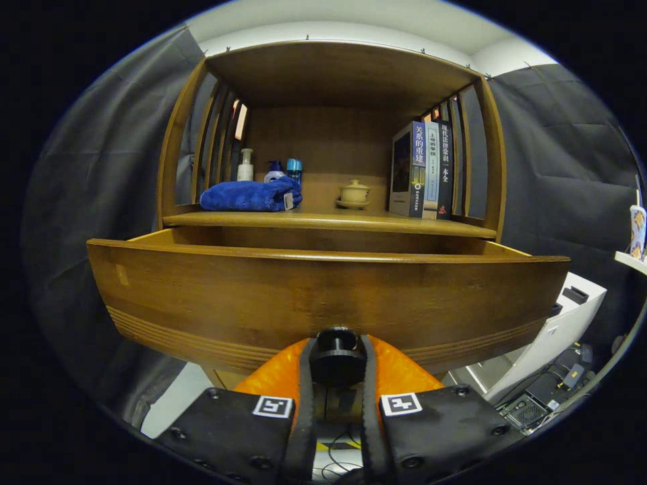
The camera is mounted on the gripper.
(1) How far off is the wooden countertop at pixel (x=333, y=221) from whoever took this picture?
1) 30 cm 2) 49 cm
Solution: 1)
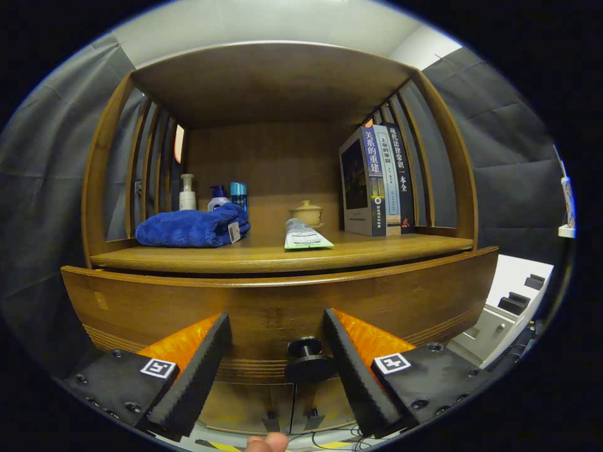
(2) How far off is the brown wooden countertop at pixel (x=270, y=257) from whoever took this picture?
1) 21 cm 2) 13 cm 3) 32 cm
Solution: 1)
